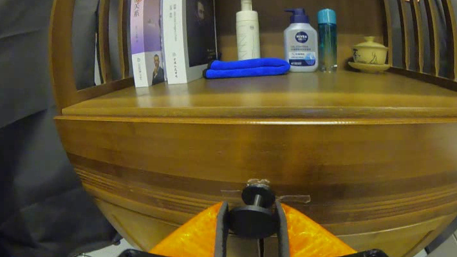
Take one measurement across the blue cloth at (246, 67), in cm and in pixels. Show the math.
Physical span ≈ 13.5 cm
Edge pixels: (205, 70), (289, 65)
Span in pixels = sqrt((289 - 205)^2 + (70 - 65)^2) = 84 px
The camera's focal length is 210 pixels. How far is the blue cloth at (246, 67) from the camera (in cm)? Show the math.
Depth = focal length * physical span / span in pixels = 210 * 13.5 / 84 = 33.8 cm
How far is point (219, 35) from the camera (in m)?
0.455
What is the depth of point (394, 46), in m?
0.370
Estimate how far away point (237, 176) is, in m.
0.158
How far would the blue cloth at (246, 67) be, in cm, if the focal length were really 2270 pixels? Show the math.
Depth = focal length * physical span / span in pixels = 2270 * 13.5 / 84 = 364.8 cm
